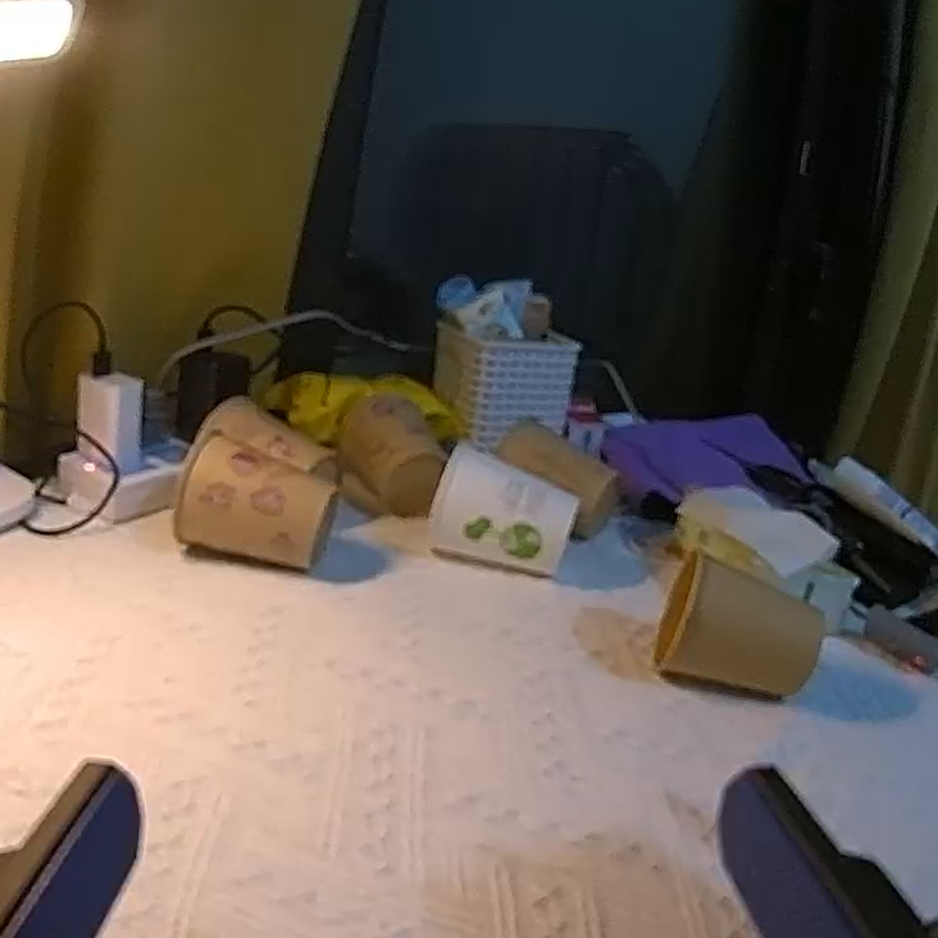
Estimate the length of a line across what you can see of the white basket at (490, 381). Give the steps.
Real size ≈ 12.0 cm
Edges: (434, 384), (571, 396)
Size in pixels = √((571 - 434)² + (396 - 384)²) = 138 px
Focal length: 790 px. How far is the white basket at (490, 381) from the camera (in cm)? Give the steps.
Depth = focal length · real size / size in pixels = 790 · 12.0 / 138 = 68.7 cm
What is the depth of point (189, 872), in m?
0.25
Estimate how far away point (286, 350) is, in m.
0.64
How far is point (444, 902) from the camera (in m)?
0.26
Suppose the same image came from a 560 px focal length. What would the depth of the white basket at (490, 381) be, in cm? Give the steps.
Depth = focal length · real size / size in pixels = 560 · 12.0 / 138 = 48.7 cm
